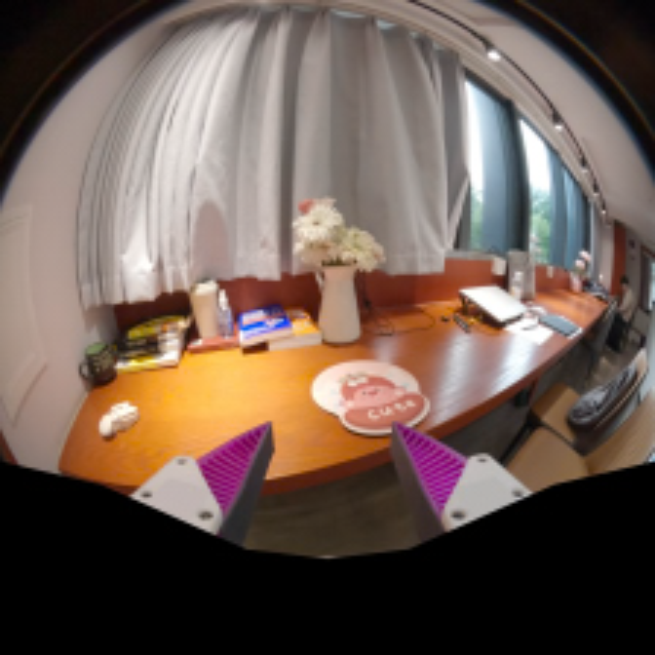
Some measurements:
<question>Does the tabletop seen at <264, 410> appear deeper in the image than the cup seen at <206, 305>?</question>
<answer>No.</answer>
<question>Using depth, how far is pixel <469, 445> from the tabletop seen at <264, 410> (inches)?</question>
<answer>~50.1in.</answer>
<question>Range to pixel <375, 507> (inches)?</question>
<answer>~36.9in.</answer>
